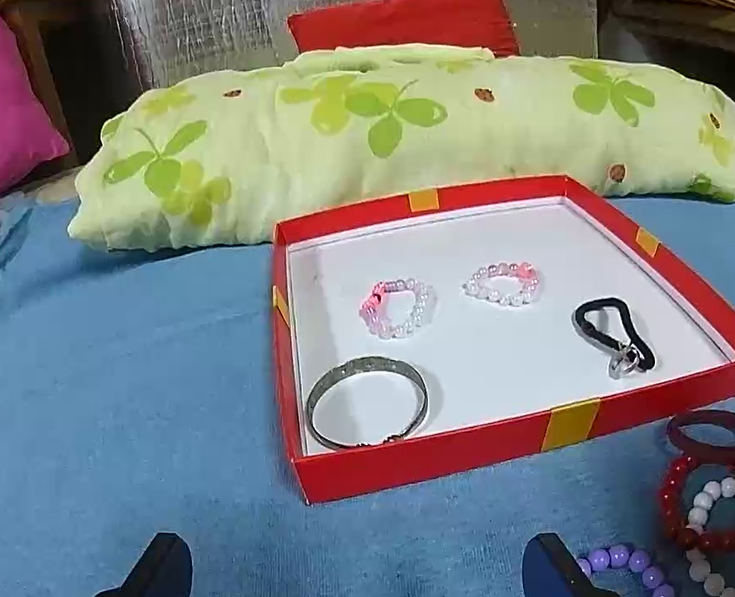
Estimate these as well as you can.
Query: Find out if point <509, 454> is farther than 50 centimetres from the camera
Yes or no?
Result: no
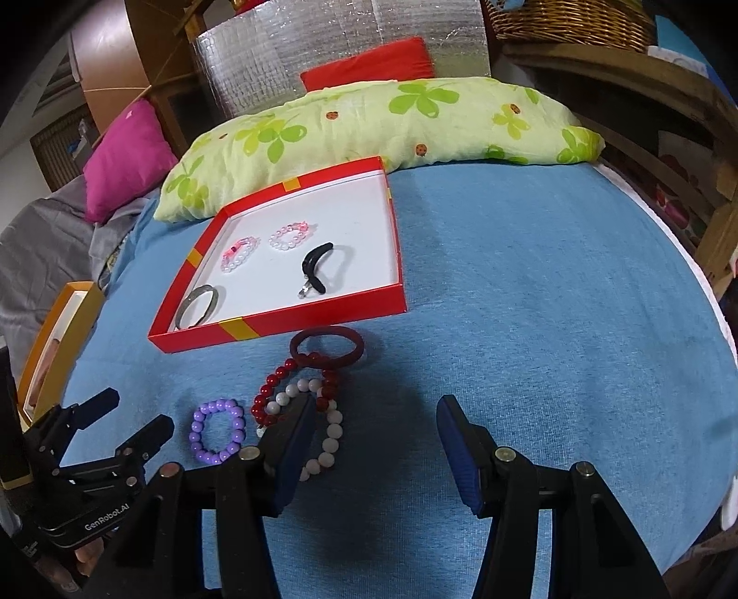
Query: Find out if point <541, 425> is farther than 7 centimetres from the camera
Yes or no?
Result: yes
